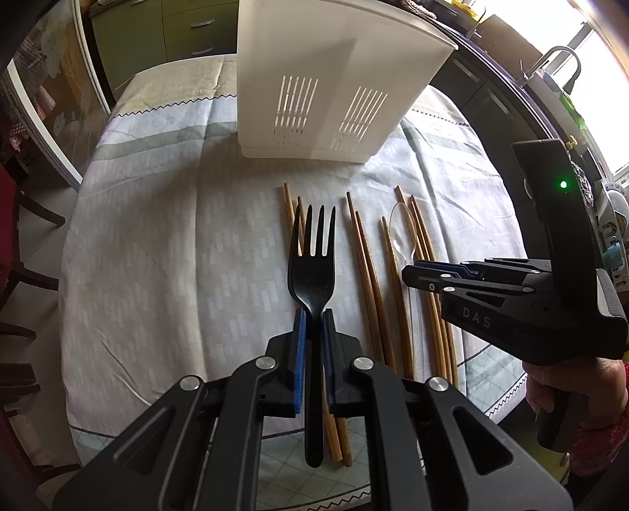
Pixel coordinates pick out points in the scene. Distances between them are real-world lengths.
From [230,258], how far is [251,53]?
0.484 ft

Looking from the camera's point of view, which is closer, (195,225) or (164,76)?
(195,225)

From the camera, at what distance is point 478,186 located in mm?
285

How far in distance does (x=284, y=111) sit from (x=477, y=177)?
0.303 m

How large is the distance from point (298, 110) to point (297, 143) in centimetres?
4.0

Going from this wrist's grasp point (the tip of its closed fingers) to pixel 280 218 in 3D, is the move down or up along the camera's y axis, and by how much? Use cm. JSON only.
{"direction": "up", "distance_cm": 6.7}

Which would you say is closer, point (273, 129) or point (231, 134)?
point (273, 129)

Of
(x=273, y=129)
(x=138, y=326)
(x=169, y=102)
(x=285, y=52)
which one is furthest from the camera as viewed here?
(x=169, y=102)

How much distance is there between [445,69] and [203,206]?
0.982 m

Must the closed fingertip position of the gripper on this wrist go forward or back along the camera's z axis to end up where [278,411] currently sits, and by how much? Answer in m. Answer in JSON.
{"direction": "back", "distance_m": 0.065}

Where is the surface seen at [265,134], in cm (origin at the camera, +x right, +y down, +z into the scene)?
(-3.9, -10.3, 18.1)

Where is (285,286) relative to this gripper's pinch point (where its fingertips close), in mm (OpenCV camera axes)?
(-20, -13, 54)

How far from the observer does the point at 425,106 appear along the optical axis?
31.9 cm

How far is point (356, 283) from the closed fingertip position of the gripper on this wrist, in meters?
0.078

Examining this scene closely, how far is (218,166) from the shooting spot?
0.659 feet

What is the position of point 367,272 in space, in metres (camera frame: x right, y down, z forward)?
(0.046, 0.012, 0.198)

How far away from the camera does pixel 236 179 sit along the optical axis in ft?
0.659

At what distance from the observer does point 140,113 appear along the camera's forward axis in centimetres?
19.9

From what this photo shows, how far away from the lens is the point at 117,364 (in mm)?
132

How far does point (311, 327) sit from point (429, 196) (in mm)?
214

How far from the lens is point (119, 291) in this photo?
14.9cm

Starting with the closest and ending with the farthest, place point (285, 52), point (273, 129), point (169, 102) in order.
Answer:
point (285, 52) → point (273, 129) → point (169, 102)

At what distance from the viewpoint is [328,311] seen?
0.116 metres

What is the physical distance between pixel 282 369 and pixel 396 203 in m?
0.204

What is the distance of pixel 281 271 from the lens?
18.6cm

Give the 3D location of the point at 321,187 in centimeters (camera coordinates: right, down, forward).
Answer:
(0.8, -6.5, 21.7)

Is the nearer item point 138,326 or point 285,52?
point 285,52
